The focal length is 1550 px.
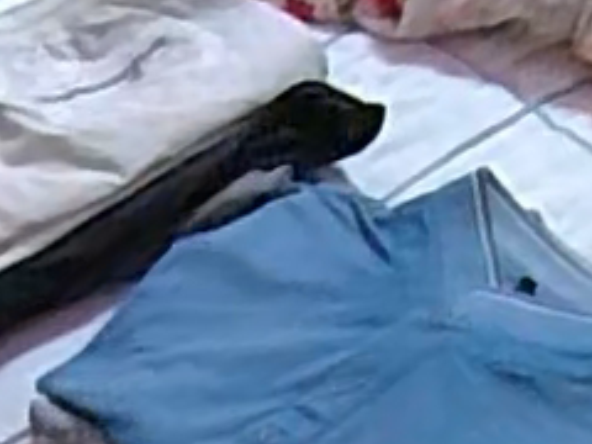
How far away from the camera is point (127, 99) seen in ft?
3.315

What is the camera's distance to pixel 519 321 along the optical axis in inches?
33.75

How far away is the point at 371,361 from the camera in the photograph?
2.771 ft

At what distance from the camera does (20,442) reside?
0.874m

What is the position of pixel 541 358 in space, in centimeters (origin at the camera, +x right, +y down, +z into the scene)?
(13.3, 7.4, 83.2)

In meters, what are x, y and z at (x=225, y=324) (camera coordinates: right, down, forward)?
(-0.039, 0.058, 0.878)

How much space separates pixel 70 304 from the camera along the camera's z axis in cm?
93.1

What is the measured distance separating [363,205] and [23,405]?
23.3 centimetres

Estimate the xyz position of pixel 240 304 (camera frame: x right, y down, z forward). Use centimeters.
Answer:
(-3.1, 4.7, 88.8)

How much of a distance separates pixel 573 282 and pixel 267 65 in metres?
0.265

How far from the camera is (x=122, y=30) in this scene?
1.071 m

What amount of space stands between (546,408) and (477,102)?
12.88 inches

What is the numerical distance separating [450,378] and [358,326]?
0.066m

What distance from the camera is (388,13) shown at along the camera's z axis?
1147mm

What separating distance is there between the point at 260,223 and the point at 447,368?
0.175 m

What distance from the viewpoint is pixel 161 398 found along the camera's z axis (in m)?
0.841

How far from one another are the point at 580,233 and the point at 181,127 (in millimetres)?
261

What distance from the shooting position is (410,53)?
1.148 m
